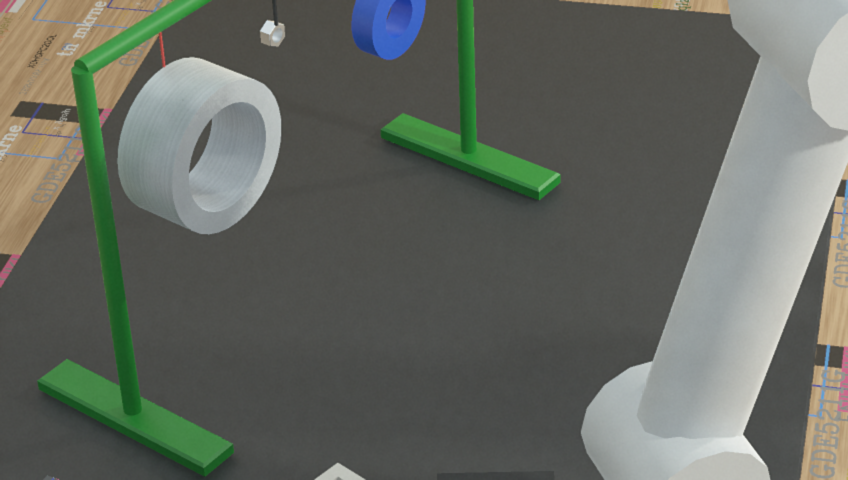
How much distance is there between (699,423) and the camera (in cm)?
124.2

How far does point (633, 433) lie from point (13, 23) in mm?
2301

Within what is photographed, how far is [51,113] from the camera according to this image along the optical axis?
3.171 metres

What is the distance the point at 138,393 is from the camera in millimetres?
1490

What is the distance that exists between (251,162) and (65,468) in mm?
247

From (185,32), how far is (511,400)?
0.592 meters

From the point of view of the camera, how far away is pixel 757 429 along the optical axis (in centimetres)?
148.0

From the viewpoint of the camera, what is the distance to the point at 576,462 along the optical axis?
145.9cm

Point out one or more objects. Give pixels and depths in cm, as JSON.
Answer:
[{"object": "nut", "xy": [272, 33], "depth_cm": 148.4}]

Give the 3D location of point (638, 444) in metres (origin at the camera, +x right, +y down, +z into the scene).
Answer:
(0.126, 0.120, 1.262)

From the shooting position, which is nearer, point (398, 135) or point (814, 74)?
point (814, 74)

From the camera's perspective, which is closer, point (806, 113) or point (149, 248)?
point (806, 113)

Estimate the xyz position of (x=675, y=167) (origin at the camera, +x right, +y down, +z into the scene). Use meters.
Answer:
(0.203, -0.059, 1.741)

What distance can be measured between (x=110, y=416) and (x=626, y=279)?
0.402 meters

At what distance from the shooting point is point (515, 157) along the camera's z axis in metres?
1.739

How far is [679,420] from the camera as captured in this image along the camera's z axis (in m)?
1.245

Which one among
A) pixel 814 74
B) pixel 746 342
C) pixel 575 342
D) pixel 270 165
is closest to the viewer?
pixel 814 74

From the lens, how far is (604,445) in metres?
1.289
